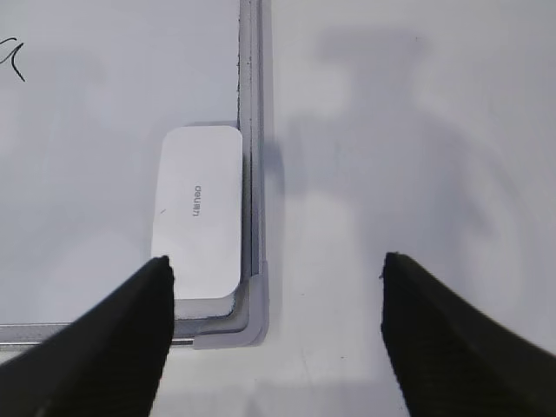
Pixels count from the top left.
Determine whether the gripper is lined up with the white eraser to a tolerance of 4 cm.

no

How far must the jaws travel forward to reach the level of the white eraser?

17.0 cm

